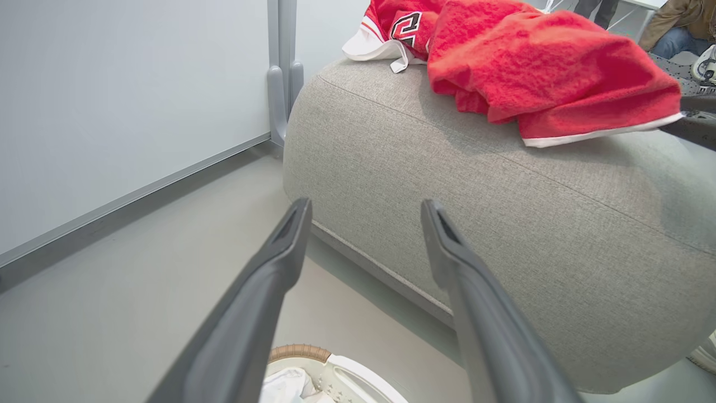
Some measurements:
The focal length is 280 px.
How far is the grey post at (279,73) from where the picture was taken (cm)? Approximately 61.3 centimeters
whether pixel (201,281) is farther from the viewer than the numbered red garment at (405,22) Yes
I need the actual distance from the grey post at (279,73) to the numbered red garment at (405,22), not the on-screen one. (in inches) Approximately 14.7 inches
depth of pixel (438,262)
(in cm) Approximately 8.9 centimeters
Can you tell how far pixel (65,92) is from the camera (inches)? Approximately 13.0 inches
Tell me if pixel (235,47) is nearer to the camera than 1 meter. Yes
